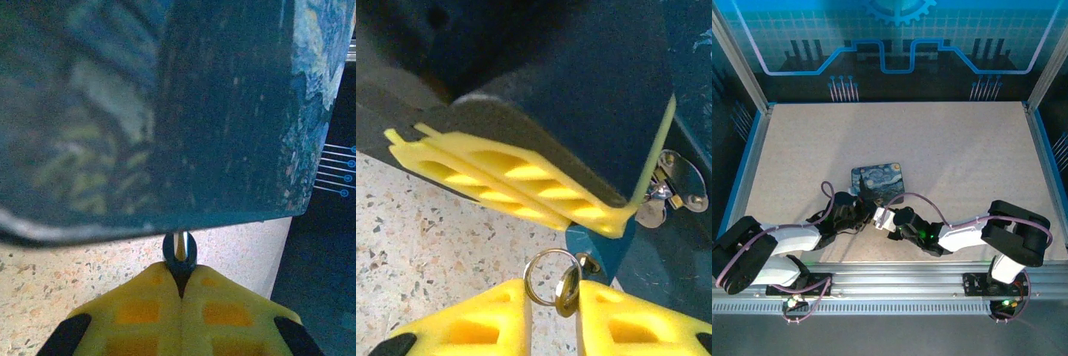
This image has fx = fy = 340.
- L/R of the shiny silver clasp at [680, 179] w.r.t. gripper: right
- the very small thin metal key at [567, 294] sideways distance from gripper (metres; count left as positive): -0.004
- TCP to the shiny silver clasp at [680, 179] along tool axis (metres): 0.030
